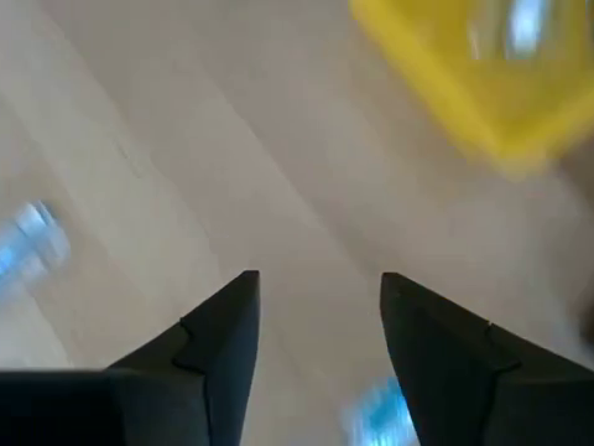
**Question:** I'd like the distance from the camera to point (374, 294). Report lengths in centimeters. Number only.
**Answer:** 18.0

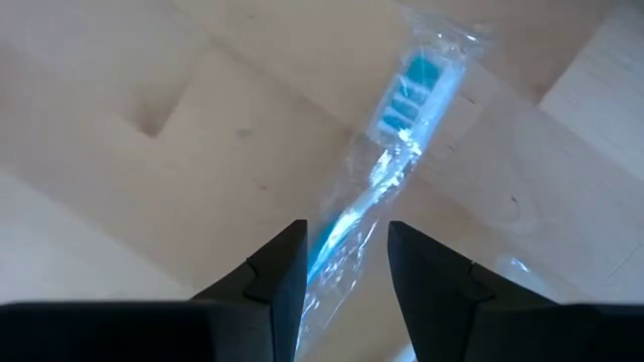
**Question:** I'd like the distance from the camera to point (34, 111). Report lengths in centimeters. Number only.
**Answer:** 13.2

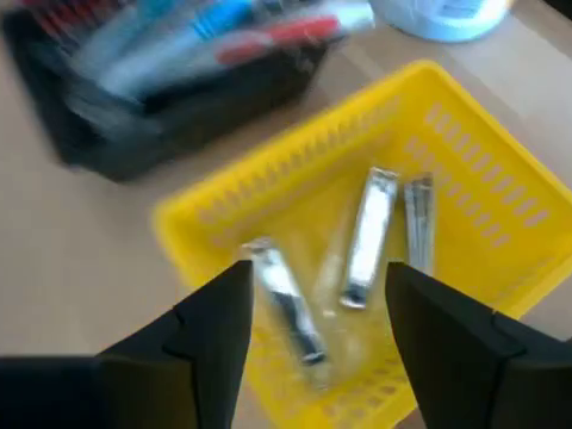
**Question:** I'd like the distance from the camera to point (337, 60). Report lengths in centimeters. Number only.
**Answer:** 25.9

